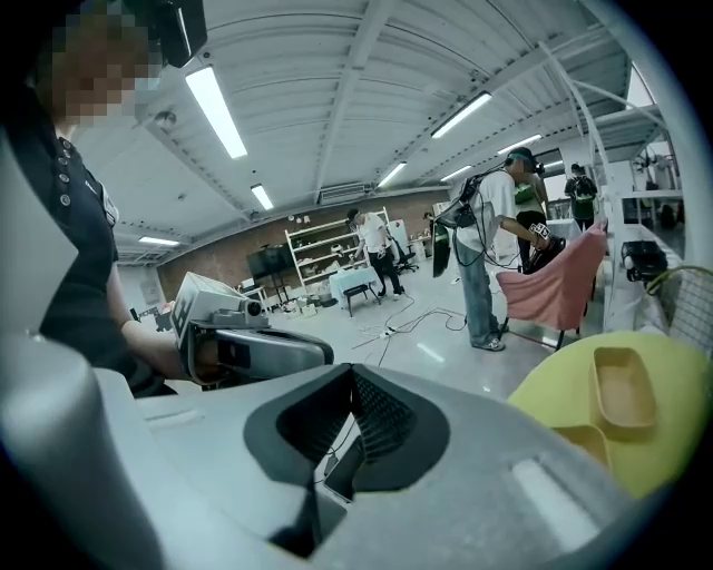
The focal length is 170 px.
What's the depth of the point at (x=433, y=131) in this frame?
2.00 meters.
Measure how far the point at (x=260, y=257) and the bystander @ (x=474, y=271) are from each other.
4.94 meters.
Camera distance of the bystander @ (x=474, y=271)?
1.01 meters.
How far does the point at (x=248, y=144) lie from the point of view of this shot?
1.78 meters.
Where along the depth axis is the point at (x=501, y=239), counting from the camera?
2.73 meters.
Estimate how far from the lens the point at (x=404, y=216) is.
5.36 meters.
